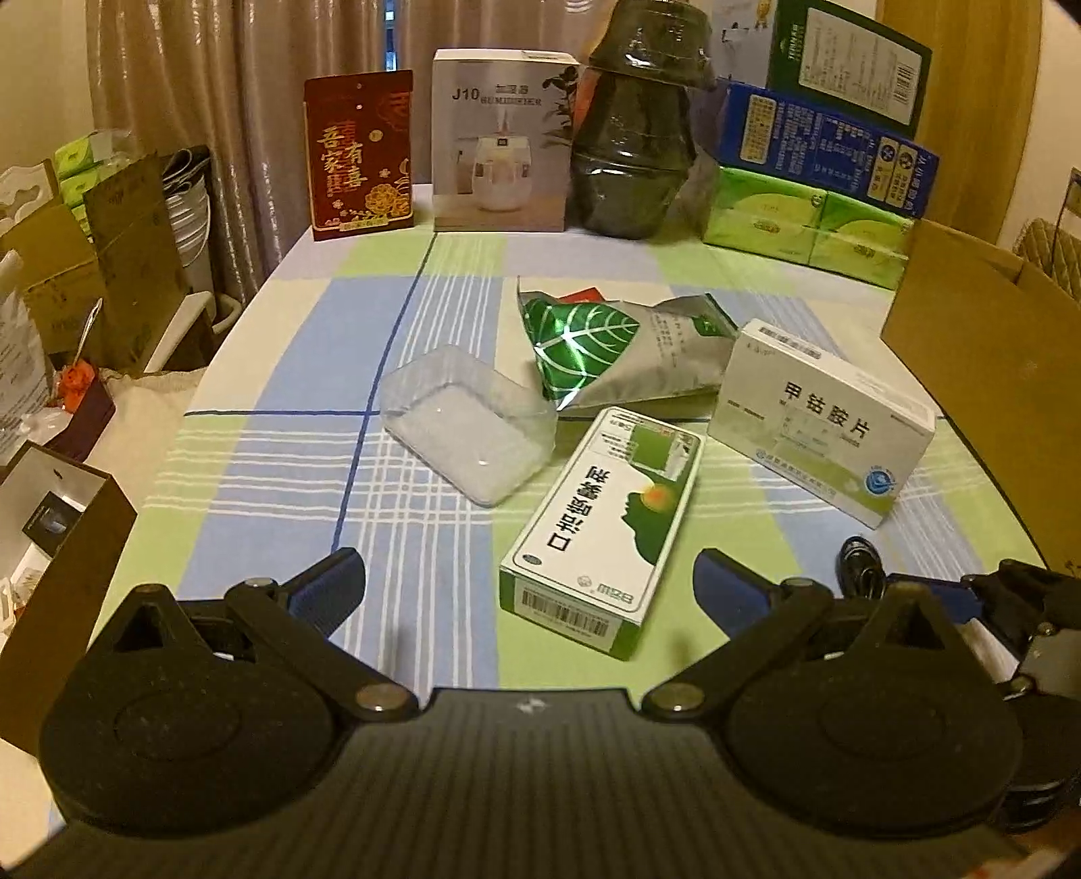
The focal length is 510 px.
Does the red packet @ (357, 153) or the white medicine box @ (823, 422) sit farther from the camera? red packet
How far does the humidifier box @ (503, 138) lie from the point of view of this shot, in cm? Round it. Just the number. 41
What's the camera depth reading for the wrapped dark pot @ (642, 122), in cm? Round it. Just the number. 40
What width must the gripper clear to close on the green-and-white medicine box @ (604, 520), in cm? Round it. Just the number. 5
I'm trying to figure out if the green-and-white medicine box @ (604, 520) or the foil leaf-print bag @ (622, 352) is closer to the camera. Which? green-and-white medicine box
